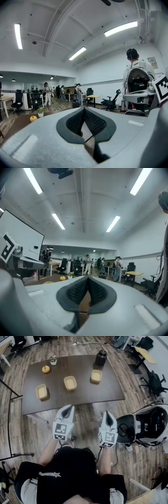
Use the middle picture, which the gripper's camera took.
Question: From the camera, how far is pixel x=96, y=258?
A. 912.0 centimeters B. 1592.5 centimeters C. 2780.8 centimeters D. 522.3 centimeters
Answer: D

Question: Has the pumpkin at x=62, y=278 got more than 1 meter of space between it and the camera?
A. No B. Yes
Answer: A

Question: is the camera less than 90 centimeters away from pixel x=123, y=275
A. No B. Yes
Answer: A

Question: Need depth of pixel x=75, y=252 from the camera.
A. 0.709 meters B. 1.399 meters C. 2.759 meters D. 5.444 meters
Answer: D

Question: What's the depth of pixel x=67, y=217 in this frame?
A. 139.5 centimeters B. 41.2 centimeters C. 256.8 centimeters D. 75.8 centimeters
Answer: C

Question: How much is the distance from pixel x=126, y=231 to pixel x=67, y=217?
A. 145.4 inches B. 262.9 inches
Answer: A

